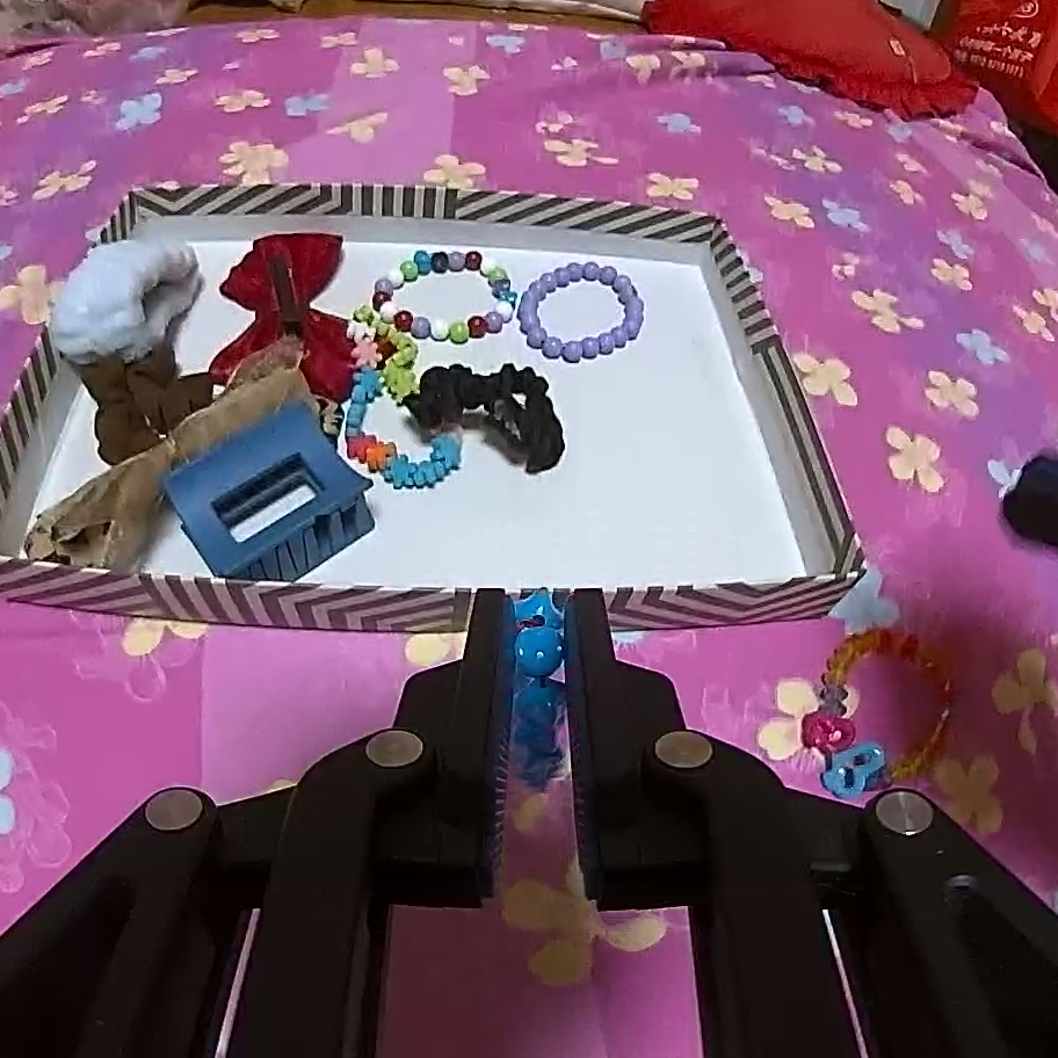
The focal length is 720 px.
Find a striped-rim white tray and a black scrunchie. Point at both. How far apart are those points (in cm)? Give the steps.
Striped-rim white tray: pixel (415, 608), depth ≈ 21.9 cm
Black scrunchie: pixel (494, 410), depth ≈ 27.9 cm
Offset across the image ≈ 6.8 cm
Depth offset = 27.9 − 21.9 = 6.0 cm
Distance = √(offset across the image² + depth offset²) = √(6.8² + 6.0²) = 9.1 cm
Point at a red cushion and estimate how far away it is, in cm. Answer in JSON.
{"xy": [809, 20], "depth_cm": 70.4}
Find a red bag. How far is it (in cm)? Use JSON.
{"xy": [1041, 36], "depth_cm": 88.3}
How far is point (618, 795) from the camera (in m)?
0.073
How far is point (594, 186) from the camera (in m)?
0.449
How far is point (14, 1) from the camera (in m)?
0.594
